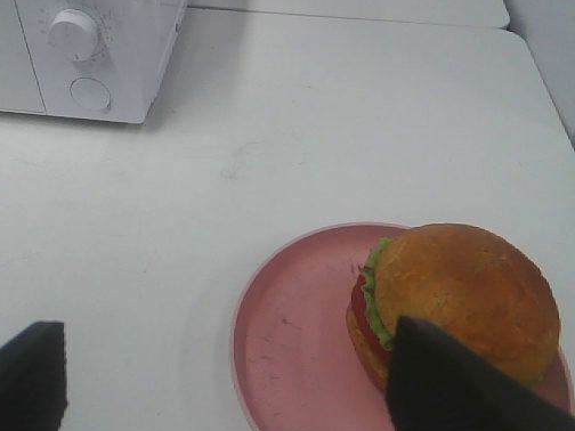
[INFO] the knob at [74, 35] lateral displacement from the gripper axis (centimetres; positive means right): -11
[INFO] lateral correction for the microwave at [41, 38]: left
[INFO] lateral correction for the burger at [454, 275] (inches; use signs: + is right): 5
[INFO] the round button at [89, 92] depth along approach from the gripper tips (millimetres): 413
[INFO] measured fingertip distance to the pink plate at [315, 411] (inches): 10
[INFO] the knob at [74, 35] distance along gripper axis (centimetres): 37
